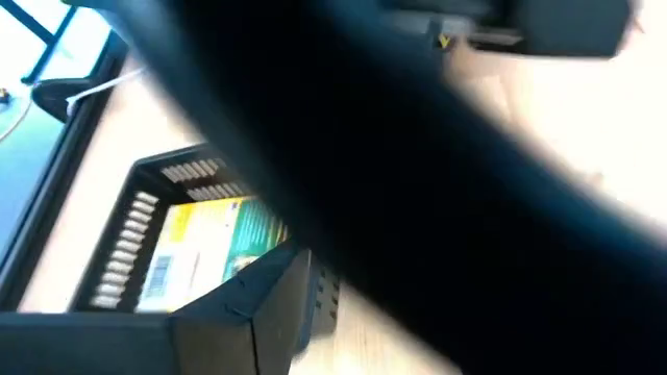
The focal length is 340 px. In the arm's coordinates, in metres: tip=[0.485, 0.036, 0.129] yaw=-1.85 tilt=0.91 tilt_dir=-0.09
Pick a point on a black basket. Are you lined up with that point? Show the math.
Black basket: at (183, 176)
Where the gripper would land, going straight down: (400, 319)
Error right in the picture: about -0.143 m
Error up in the picture: about 0.094 m
Picture right, in the arm's axes = (cos(yaw), sin(yaw)) = (cos(-1.85), sin(-1.85)) = (-0.276, -0.961)
Picture up, in the arm's axes = (-sin(yaw), cos(yaw)) = (0.961, -0.276)
Move = error right * picture right + error up * picture up = -0.143 * (-0.276, -0.961) + 0.094 * (0.961, -0.276) = (0.130, 0.111) m
Goal = tip + move = (0.485, 0.036) + (0.130, 0.111) = (0.615, 0.147) m
Length of the move = sqrt(0.130^2 + 0.111^2) = 0.171 m
Lined up (within 0.02 m)? 0.171 >= 0.02, so no
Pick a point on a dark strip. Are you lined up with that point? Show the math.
Dark strip: at (28, 241)
Where the gripper would land, going straight down: (400, 319)
Error right in the picture: about -0.337 m
Error up in the picture: about 0.078 m
Picture right, in the arm's axes = (cos(yaw), sin(yaw)) = (cos(-1.85), sin(-1.85)) = (-0.276, -0.961)
Picture up, in the arm's axes = (-sin(yaw), cos(yaw)) = (0.961, -0.276)
Move = error right * picture right + error up * picture up = -0.337 * (-0.276, -0.961) + 0.078 * (0.961, -0.276) = (0.168, 0.302) m
Goal = tip + move = (0.485, 0.036) + (0.168, 0.302) = (0.653, 0.338) m
Length of the move = sqrt(0.168^2 + 0.302^2) = 0.346 m
Lined up (within 0.02 m)? 0.346 >= 0.02, so no
